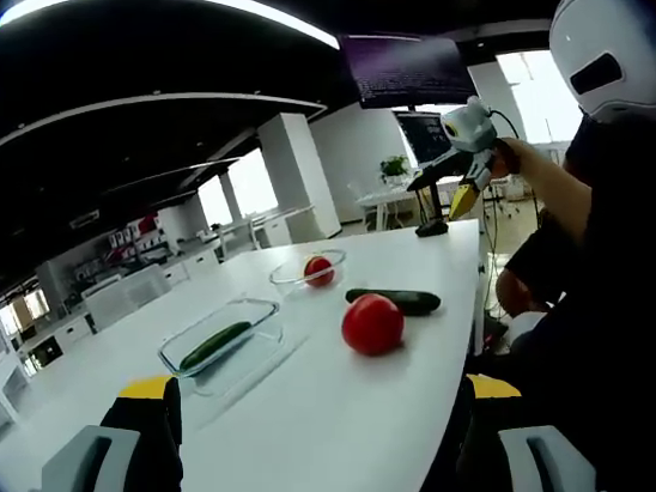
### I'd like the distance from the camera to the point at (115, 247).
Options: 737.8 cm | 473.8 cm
473.8 cm

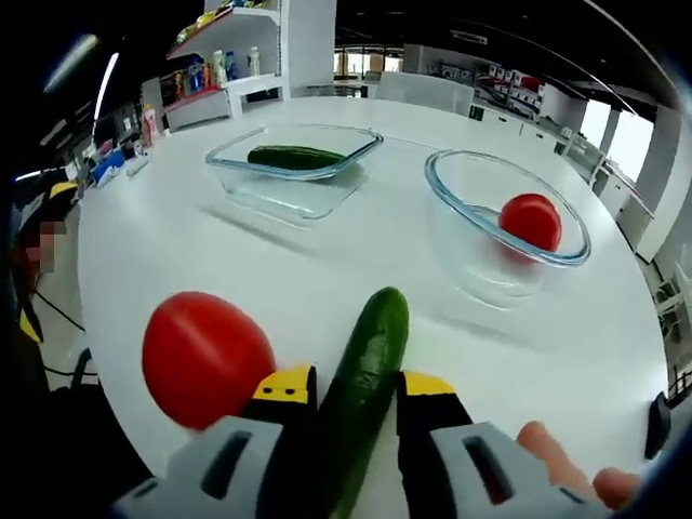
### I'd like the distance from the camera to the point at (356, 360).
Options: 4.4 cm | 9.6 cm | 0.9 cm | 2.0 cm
9.6 cm

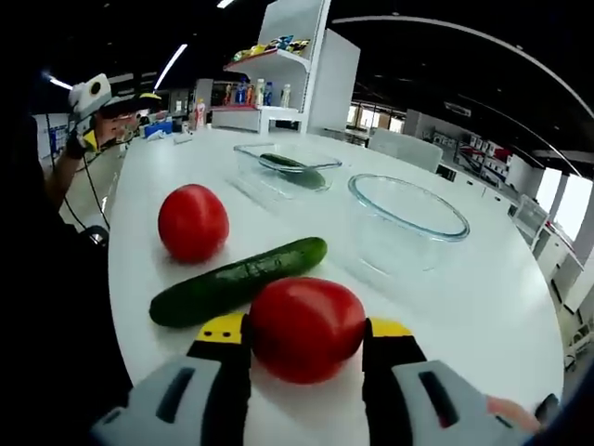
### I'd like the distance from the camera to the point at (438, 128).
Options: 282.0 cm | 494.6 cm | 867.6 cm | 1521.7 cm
494.6 cm

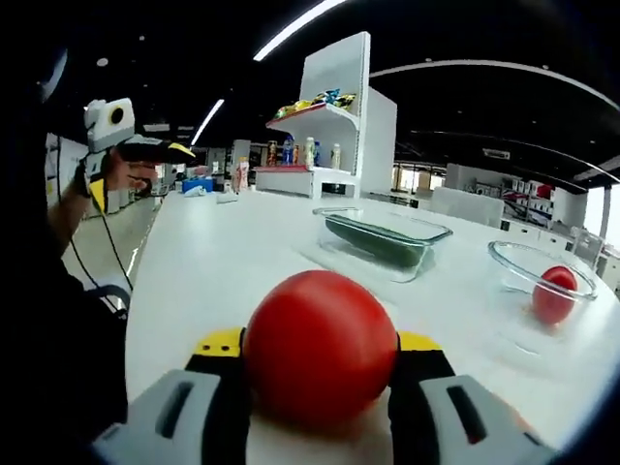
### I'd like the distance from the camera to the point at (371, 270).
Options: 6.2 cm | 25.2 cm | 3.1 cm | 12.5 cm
25.2 cm

